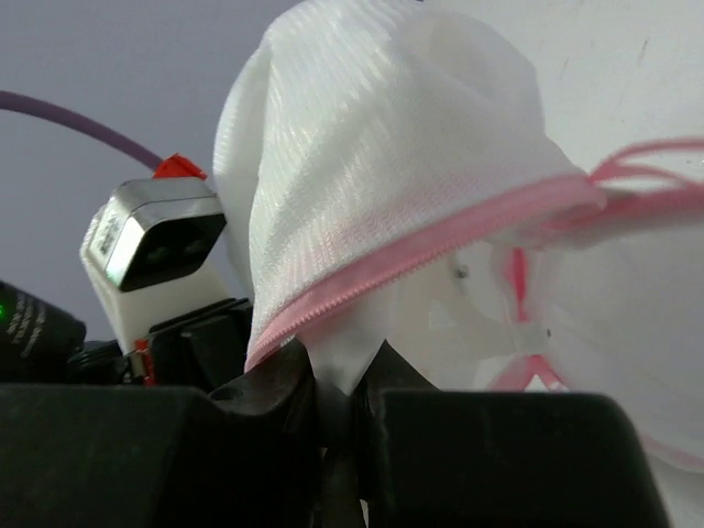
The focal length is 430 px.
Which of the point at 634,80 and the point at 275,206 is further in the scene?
the point at 634,80

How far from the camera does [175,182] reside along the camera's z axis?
0.175 meters

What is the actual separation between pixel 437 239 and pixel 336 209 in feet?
0.075

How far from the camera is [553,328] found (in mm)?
296

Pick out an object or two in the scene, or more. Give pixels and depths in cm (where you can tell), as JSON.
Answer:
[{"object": "zipper band", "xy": [418, 253]}, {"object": "bag", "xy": [374, 154], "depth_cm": 9.1}]

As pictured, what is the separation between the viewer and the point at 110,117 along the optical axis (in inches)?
21.19

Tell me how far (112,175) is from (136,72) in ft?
0.439

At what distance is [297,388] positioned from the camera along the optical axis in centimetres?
7.8

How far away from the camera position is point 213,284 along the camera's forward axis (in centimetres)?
20.6

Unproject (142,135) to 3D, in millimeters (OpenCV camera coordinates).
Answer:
(-283, -163, 556)

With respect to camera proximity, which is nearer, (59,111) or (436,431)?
(436,431)

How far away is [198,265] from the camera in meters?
0.193

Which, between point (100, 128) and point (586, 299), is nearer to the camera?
point (586, 299)

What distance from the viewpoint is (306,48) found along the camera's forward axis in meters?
0.112

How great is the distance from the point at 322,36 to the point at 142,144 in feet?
1.756

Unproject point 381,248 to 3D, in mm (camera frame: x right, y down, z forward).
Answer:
(4, -3, 83)

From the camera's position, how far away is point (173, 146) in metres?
0.572

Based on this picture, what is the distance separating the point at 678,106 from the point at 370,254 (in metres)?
0.254
